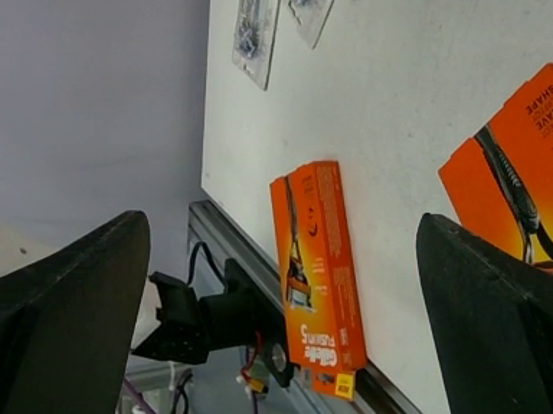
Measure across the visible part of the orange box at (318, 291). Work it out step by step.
Physical size ≈ 19.7 cm
Opposite edges: (301, 167), (333, 395)
Size in pixels = sqrt((333 - 301)^2 + (395 - 167)^2) = 230 px
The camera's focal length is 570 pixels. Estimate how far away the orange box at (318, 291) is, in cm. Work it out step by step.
Distance = focal length * physical size / size in pixels = 570 * 19.7 / 230 = 48.8 cm
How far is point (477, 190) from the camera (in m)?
0.314
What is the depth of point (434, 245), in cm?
12.9
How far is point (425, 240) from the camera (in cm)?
13.7
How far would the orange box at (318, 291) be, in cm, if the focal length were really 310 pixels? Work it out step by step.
Distance = focal length * physical size / size in pixels = 310 * 19.7 / 230 = 26.6 cm
